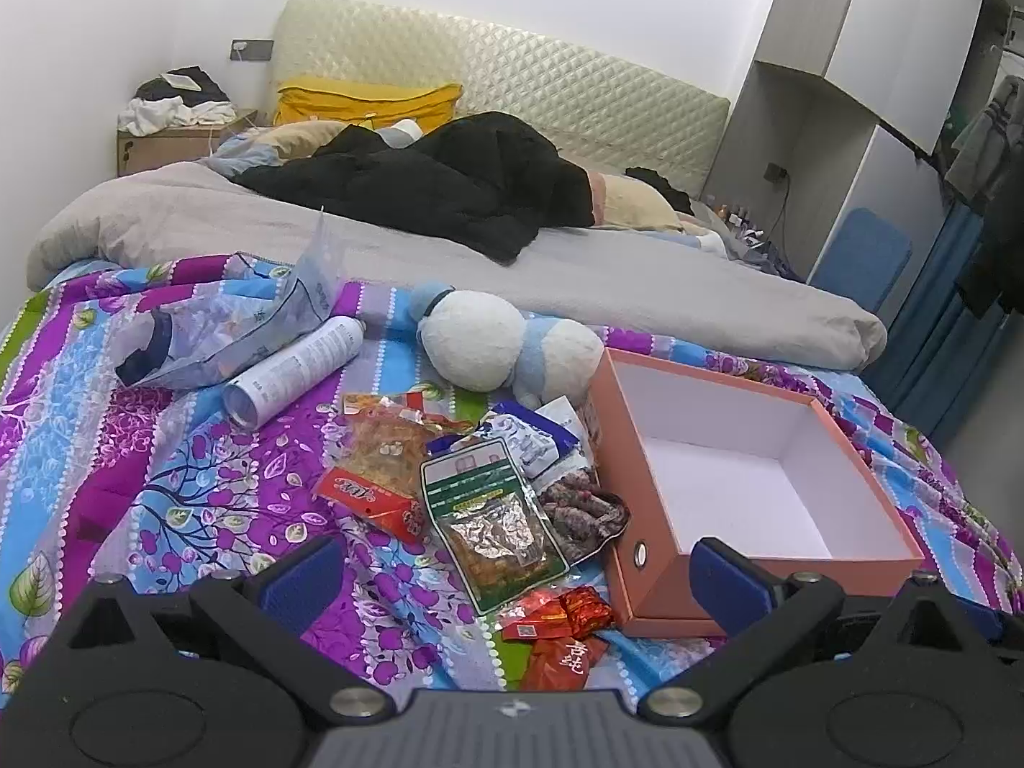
Question: After spinning the image half a turn, is the pink box @ (708, 453) on the right-hand side?
Answer: no

Question: Which side of the image, left or right, is farther from the pink box @ (708, 453)?
Answer: left

